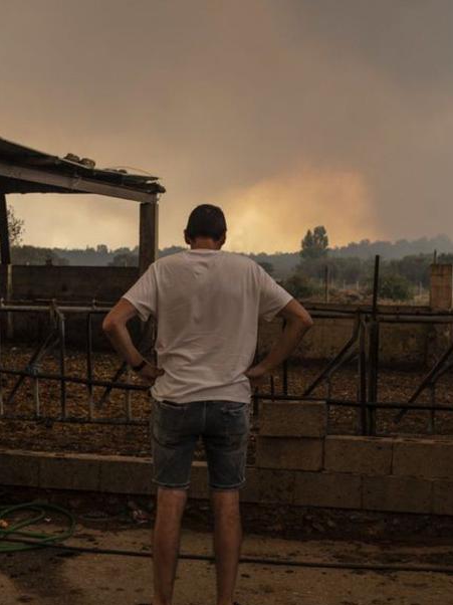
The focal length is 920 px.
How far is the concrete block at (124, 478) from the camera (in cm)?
609.8
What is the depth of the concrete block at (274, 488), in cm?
595.7
